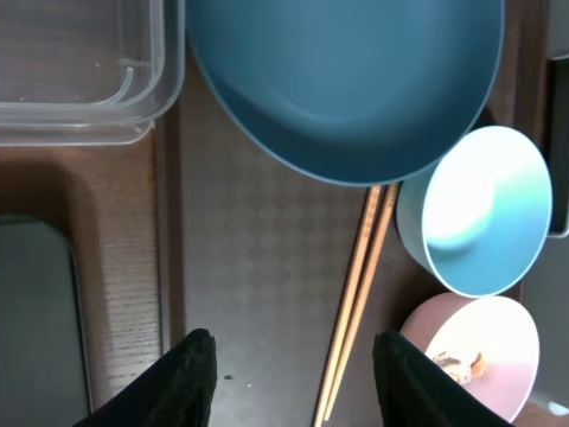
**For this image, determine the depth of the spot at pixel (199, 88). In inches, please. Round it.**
The depth is 9 inches.

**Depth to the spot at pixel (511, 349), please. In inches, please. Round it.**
Approximately 12 inches.

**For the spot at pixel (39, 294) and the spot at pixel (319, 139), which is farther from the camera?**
The farther one is the spot at pixel (319, 139).

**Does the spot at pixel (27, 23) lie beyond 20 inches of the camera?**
No.

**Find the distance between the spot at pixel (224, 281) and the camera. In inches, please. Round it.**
Somewhere near 10 inches.

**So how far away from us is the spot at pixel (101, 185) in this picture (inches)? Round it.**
It's 9 inches away.

